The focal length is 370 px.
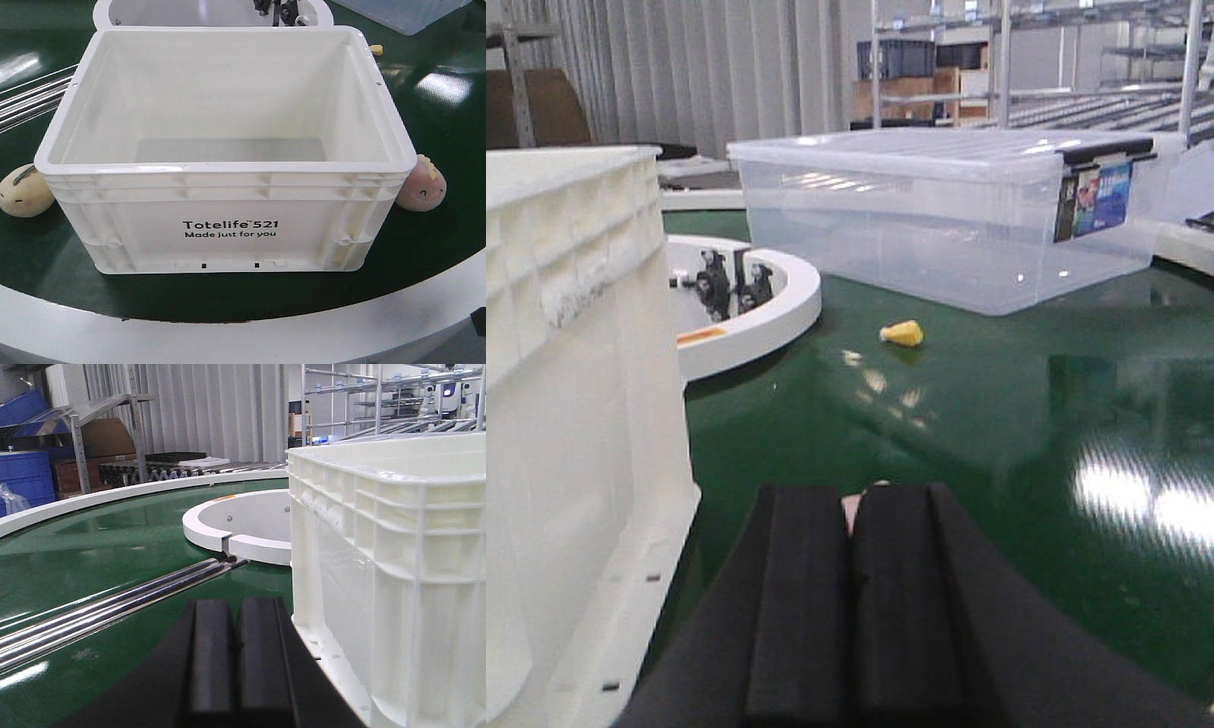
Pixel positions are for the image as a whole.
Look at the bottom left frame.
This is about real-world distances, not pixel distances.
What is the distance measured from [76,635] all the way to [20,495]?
7.990ft

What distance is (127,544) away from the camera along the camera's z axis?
87.1cm

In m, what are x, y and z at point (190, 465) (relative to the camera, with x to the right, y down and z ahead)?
(-0.331, -0.466, 2.678)

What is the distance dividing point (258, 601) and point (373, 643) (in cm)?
16.8

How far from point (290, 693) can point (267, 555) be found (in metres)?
0.590

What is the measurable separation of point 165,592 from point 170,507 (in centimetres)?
65.4

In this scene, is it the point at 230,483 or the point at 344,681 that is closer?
the point at 344,681

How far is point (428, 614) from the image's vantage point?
0.664 ft

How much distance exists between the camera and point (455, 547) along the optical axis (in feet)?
0.612

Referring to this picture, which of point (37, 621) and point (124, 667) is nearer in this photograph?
point (124, 667)

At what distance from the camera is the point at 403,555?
206 millimetres

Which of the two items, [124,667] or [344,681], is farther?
[124,667]

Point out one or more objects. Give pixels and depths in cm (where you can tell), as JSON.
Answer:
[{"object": "box wall", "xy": [395, 576], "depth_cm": 20.6}, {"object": "white ring hub", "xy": [243, 522]}]

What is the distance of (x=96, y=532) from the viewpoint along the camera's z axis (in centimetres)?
99.0

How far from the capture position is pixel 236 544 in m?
0.706

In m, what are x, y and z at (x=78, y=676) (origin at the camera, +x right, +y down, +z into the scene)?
(-0.174, 0.162, 0.415)

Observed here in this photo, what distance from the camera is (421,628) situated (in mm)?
206

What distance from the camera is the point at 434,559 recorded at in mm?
192
